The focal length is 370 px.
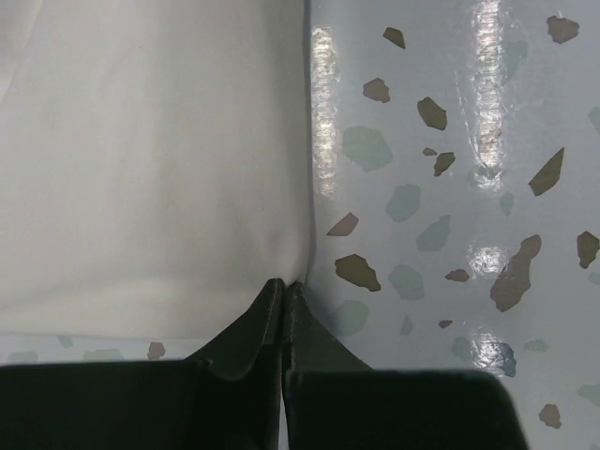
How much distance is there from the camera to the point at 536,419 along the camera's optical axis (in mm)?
143

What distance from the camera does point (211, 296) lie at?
0.161 metres

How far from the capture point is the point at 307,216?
0.493 feet

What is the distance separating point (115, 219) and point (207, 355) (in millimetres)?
113

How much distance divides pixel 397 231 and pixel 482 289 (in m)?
0.040

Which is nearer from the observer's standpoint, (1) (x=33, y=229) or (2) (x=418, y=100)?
(2) (x=418, y=100)

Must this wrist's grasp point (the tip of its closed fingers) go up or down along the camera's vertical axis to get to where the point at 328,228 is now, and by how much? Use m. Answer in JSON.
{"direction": "up", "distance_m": 0.024}

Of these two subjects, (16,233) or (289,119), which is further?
(16,233)

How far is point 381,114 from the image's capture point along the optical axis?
0.141 m

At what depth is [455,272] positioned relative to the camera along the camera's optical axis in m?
0.142

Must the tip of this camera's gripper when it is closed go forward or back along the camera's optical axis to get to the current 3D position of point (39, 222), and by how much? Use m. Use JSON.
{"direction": "forward", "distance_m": 0.022}

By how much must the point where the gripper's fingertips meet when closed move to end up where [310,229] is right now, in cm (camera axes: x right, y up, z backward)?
(1.0, 2.4, -0.3)

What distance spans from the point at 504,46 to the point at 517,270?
3.26 inches

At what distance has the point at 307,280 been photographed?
0.504 feet

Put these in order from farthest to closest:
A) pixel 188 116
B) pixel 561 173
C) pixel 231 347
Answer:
pixel 188 116, pixel 561 173, pixel 231 347

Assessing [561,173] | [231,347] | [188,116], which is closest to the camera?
[231,347]

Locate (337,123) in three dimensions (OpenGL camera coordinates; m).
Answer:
(0.013, 0.041, -0.145)

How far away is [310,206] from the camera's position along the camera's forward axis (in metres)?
0.150

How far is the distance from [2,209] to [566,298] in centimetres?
24.9

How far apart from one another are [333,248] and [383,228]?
0.072 feet

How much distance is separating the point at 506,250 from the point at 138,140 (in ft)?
0.517

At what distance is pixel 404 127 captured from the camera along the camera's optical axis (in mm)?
140

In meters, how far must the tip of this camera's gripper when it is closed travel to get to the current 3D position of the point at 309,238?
0.022

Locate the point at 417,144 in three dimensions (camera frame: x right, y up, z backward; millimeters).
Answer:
(43, 32, -140)

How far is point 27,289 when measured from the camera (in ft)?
0.576

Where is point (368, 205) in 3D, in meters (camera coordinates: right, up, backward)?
(0.025, 0.009, -0.146)

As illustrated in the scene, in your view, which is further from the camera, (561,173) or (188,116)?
(188,116)
